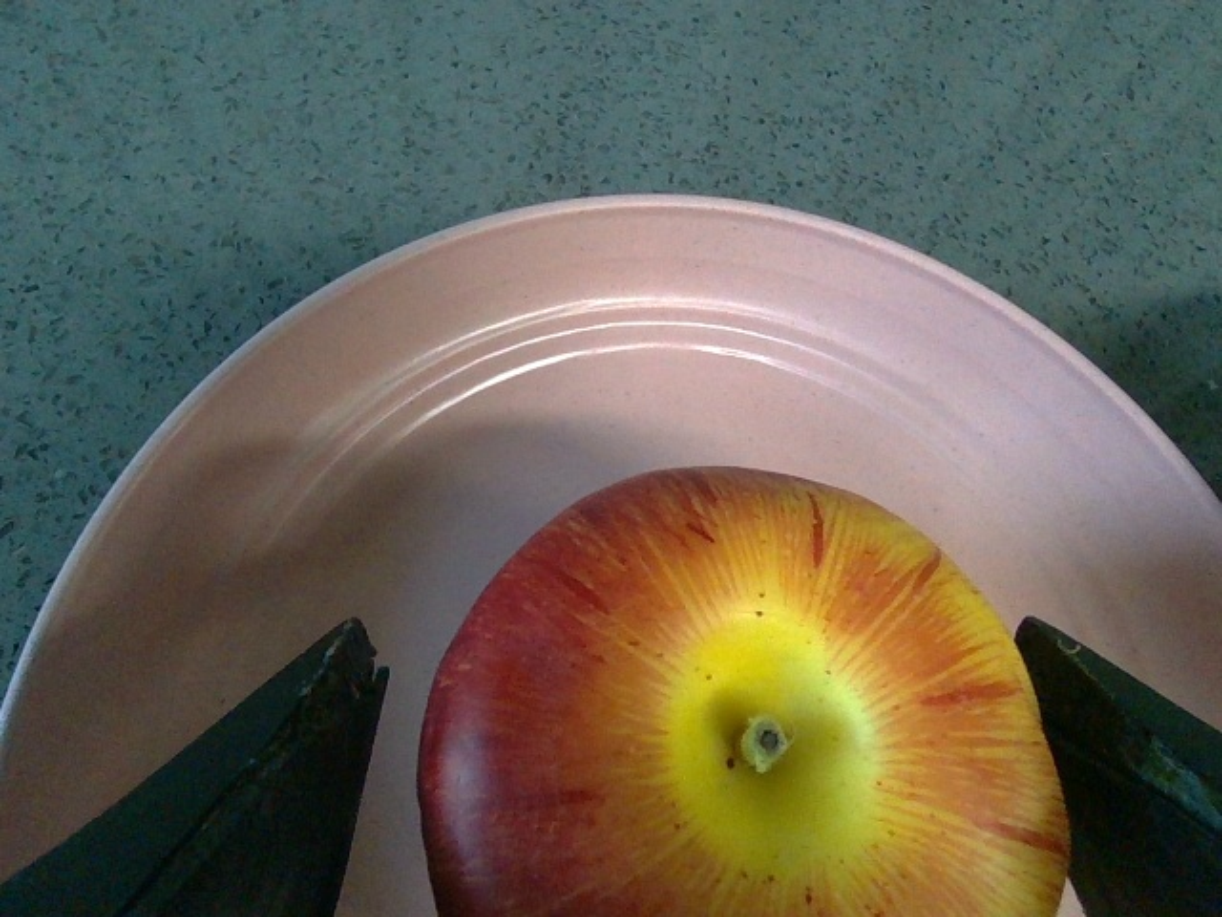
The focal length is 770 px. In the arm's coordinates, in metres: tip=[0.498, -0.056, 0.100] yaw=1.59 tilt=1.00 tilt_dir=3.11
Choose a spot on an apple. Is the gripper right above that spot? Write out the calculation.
Apple: at (764, 709)
Going straight down, the gripper lands at: (677, 629)
Offset right in the picture ≈ 0.003 m
Offset up in the picture ≈ -0.014 m
Picture right, in the arm's axes = (cos(yaw), sin(yaw)) = (cos(1.59), sin(1.59)) = (-0.019, 1.000)
Picture up, in the arm's axes = (-sin(yaw), cos(yaw)) = (-1.000, -0.019)
Move = offset right * picture right + offset up * picture up = 0.003 * (-0.019, 1.000) + (-0.014) * (-1.000, -0.019) = (0.014, 0.003) m
Target = tip + move = (0.498, -0.056) + (0.014, 0.003) = (0.512, -0.053) m
Distance to move = sqrt(0.014^2 + 0.003^2) = 0.014 m
Lined up (within 0.02 m)? 0.014 < 0.02, so yes
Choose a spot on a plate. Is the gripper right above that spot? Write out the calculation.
Plate: at (575, 365)
Going straight down, the gripper lands at: (677, 629)
Offset right in the picture ≈ -0.014 m
Offset up in the picture ≈ 0.057 m
Picture right, in the arm's axes = (cos(yaw), sin(yaw)) = (cos(1.59), sin(1.59)) = (-0.019, 1.000)
Picture up, in the arm's axes = (-sin(yaw), cos(yaw)) = (-1.000, -0.019)
Move = offset right * picture right + offset up * picture up = -0.014 * (-0.019, 1.000) + 0.057 * (-1.000, -0.019) = (-0.057, -0.015) m
Target = tip + move = (0.498, -0.056) + (-0.057, -0.015) = (0.441, -0.071) m
Distance to move = sqrt((-0.057)^2 + (-0.015)^2) = 0.059 m
Lined up (within 0.02 m)? 0.059 >= 0.02, so no
